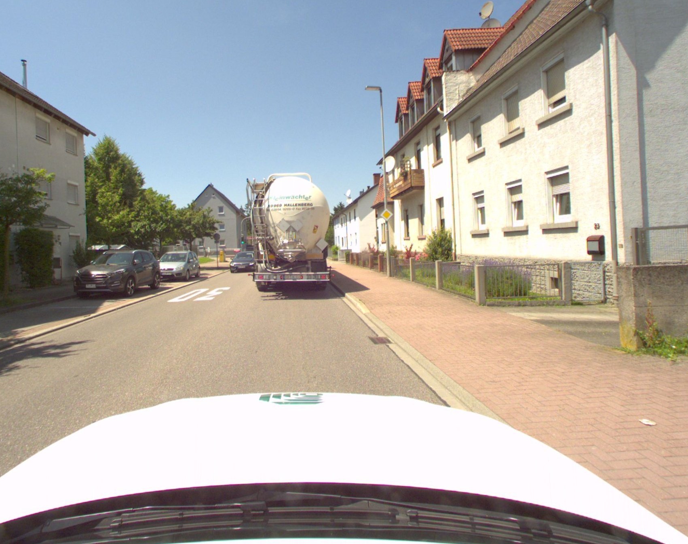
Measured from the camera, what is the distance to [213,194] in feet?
212

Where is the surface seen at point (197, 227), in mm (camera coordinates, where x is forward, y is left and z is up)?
(30096, 12000, 3493)

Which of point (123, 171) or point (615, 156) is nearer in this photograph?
point (615, 156)

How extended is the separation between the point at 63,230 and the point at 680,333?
22.6 m

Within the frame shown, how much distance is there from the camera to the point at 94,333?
7.42 metres

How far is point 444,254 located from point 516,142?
242 inches

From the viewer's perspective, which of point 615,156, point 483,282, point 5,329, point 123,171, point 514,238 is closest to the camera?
point 5,329

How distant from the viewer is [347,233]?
51.3 meters

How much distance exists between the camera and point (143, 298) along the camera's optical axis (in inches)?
501

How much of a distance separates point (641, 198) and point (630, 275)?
5.09 metres

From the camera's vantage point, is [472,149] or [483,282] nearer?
[483,282]

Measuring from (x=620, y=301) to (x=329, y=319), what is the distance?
4.81 m

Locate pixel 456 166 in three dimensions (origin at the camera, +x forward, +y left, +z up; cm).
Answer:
(1736, -464, 448)

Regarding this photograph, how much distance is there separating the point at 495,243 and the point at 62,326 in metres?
13.6

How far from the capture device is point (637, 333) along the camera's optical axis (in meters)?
5.57

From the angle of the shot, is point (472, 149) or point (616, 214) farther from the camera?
point (472, 149)

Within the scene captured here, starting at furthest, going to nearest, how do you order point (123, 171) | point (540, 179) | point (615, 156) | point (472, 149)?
point (123, 171), point (472, 149), point (540, 179), point (615, 156)

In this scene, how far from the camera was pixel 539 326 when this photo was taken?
7.36m

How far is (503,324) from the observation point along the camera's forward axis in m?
7.51

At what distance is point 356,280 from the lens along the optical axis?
16.4 m

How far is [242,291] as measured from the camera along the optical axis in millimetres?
13895

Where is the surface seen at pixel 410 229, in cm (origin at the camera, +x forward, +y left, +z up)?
(2444, -379, 256)

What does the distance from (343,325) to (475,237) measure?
10.2 m
